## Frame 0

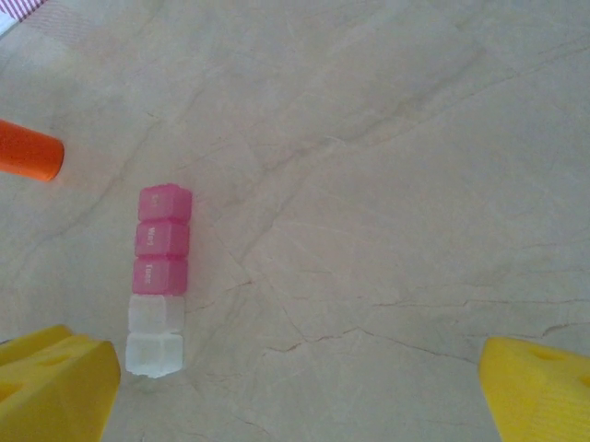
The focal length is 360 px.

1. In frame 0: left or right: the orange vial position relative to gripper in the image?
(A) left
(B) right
A
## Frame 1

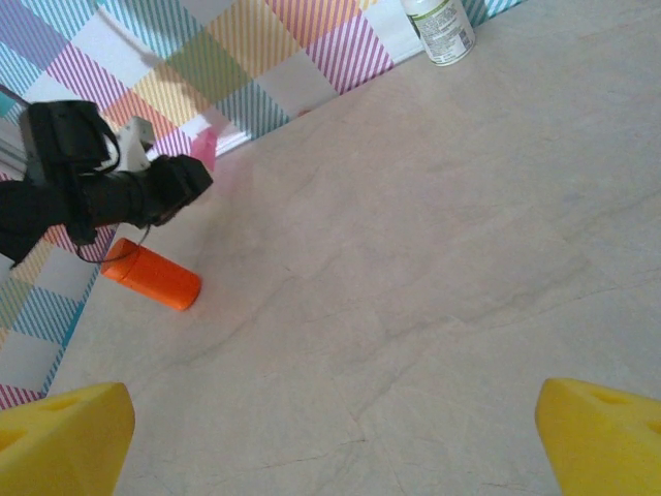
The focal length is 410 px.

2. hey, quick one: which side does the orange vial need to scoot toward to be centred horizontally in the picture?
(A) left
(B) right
B
